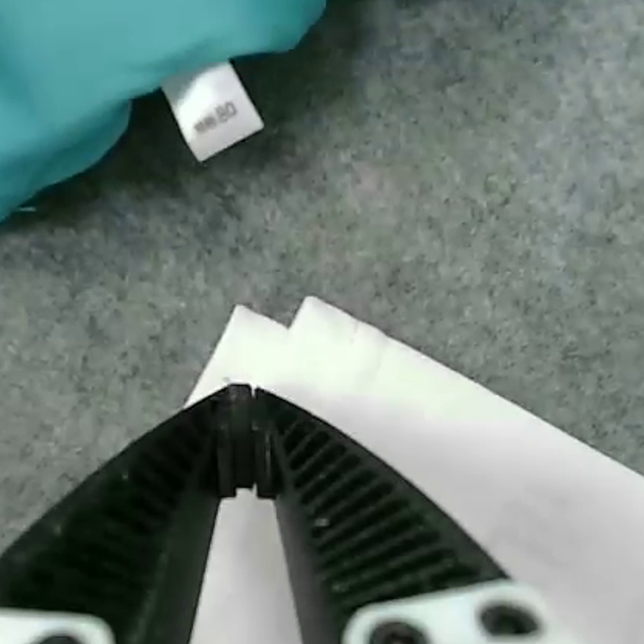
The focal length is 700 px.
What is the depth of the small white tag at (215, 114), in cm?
12.1
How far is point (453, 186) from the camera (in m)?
0.164
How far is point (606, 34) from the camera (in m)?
0.175
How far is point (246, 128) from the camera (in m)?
0.127
